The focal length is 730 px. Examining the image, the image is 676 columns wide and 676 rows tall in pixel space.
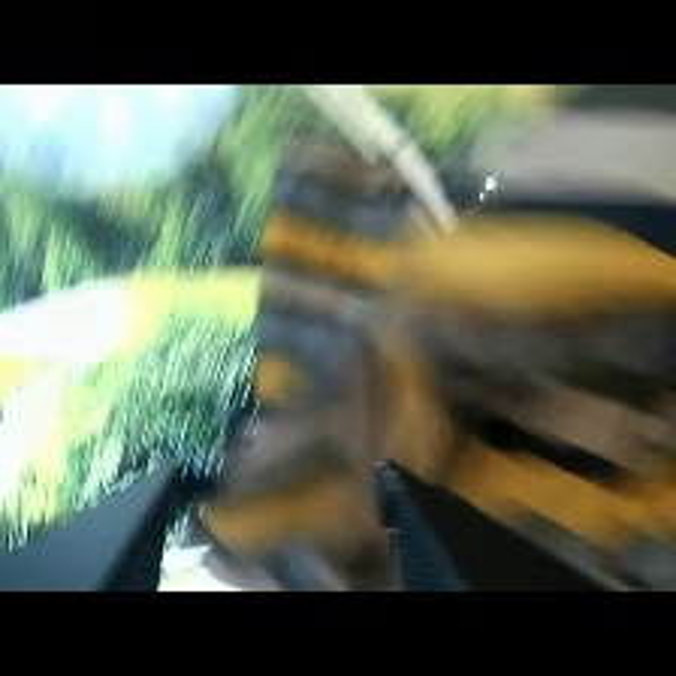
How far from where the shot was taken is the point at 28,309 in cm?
46.9

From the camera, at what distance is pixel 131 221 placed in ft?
1.652

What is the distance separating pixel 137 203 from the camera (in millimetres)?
508

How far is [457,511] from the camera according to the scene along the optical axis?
12.3 cm

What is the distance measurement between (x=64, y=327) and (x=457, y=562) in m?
0.417

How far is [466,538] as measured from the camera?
11.0 centimetres

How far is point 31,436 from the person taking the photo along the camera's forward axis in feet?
1.491

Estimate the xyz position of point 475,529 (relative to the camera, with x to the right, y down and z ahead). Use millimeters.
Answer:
(26, 28, 114)

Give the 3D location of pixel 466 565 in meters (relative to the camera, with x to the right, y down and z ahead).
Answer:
(0.022, 0.030, 0.101)

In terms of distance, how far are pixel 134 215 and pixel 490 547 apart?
444mm

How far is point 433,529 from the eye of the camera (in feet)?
0.378

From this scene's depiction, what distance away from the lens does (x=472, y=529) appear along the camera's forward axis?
114 millimetres

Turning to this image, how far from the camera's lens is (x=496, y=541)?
0.108 m

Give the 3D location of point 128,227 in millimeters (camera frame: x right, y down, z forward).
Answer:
(-127, -86, 502)
